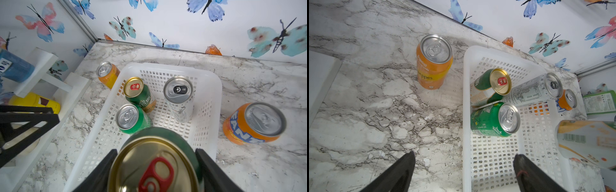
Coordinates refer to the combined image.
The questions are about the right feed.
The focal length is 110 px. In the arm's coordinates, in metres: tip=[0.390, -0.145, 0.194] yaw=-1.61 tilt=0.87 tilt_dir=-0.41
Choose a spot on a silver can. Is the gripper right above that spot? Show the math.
Silver can: at (536, 90)
Going straight down, the gripper lands at: (434, 144)
Error right in the picture ≈ 0.186 m
Error up in the picture ≈ 0.103 m
Picture right, in the arm's axes = (cos(yaw), sin(yaw)) = (cos(-1.61), sin(-1.61)) = (-0.039, -0.999)
Picture up, in the arm's axes = (-sin(yaw), cos(yaw)) = (0.999, -0.039)
Move = error right × picture right + error up × picture up = 0.186 × (-0.039, -0.999) + 0.103 × (0.999, -0.039) = (0.096, -0.190) m
Target = tip + move = (0.390, -0.145) + (0.096, -0.190) = (0.486, -0.335) m
Length of the move = √(0.096² + (-0.190)²) = 0.213 m
Lined up (within 0.02 m)? 0.213 ≥ 0.02, so no
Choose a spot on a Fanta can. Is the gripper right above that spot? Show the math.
Fanta can: at (567, 100)
Going straight down, the gripper lands at: (434, 144)
Error right in the picture ≈ 0.336 m
Error up in the picture ≈ 0.105 m
Picture right, in the arm's axes = (cos(yaw), sin(yaw)) = (cos(-1.61), sin(-1.61)) = (-0.039, -0.999)
Picture up, in the arm's axes = (-sin(yaw), cos(yaw)) = (0.999, -0.039)
Move = error right × picture right + error up × picture up = 0.336 × (-0.039, -0.999) + 0.105 × (0.999, -0.039) = (0.092, -0.340) m
Target = tip + move = (0.390, -0.145) + (0.092, -0.340) = (0.482, -0.485) m
Length of the move = √(0.092² + (-0.340)²) = 0.352 m
Lined up (within 0.02 m)? 0.352 ≥ 0.02, so no
